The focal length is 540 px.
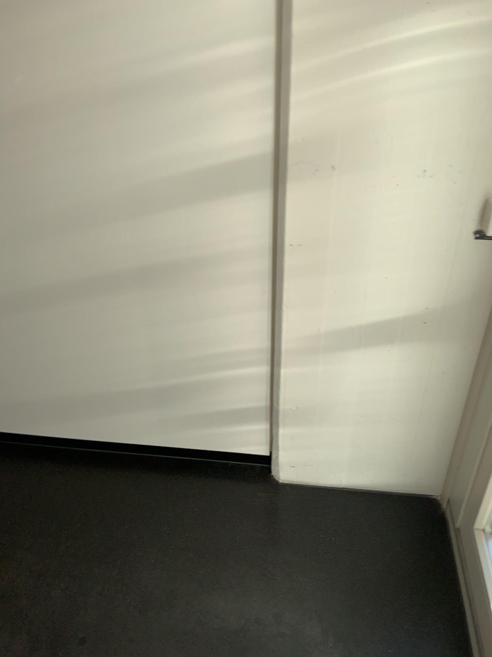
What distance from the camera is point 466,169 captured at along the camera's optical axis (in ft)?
3.91

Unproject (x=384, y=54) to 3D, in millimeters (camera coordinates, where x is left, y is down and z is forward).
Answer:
(-275, -546, 1090)

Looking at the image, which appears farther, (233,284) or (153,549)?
(153,549)

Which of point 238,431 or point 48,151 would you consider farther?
point 238,431

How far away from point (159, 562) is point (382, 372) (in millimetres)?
842

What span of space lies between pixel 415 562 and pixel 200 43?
57.7 inches

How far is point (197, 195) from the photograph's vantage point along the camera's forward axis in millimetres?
1356

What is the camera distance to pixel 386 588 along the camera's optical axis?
1501 mm

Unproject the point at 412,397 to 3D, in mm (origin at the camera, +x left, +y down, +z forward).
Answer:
(-472, 203, 1552)

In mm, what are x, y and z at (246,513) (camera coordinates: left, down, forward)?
(3, 587, 1714)

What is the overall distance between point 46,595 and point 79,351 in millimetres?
689

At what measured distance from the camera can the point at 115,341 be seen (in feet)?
5.39

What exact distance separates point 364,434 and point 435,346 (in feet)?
1.21

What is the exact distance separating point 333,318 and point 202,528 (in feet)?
2.53

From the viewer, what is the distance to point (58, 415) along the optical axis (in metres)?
1.86

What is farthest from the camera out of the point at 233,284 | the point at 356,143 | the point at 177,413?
the point at 177,413

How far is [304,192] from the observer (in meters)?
1.27

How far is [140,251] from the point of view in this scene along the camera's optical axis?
4.80ft

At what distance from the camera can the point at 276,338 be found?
1534 millimetres

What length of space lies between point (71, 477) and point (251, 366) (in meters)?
0.76

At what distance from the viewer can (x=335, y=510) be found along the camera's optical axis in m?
1.72

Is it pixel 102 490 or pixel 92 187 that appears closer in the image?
pixel 92 187

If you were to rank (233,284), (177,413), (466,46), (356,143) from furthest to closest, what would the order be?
(177,413) → (233,284) → (356,143) → (466,46)
